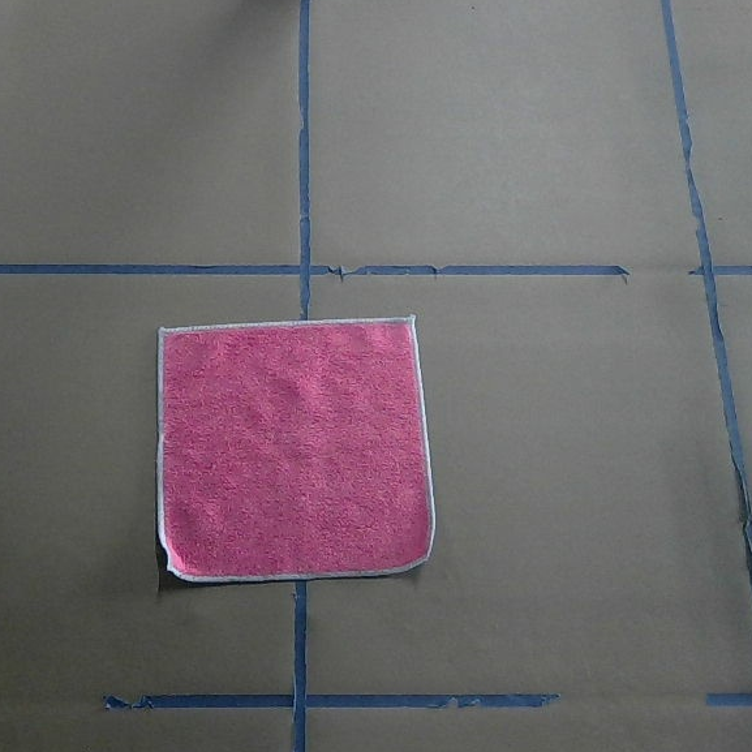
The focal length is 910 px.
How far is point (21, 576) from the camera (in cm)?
79.0
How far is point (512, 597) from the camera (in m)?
0.788
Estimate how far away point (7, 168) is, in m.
0.935
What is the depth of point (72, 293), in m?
0.889
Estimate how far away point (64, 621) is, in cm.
77.7
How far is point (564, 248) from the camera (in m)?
0.905
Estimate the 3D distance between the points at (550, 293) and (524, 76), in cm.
26.1
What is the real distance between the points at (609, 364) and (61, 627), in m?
0.549
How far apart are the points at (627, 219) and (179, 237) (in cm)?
45.3
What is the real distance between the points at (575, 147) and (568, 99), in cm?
6.5
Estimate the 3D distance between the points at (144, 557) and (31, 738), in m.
0.168
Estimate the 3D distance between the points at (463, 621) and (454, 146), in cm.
48.0
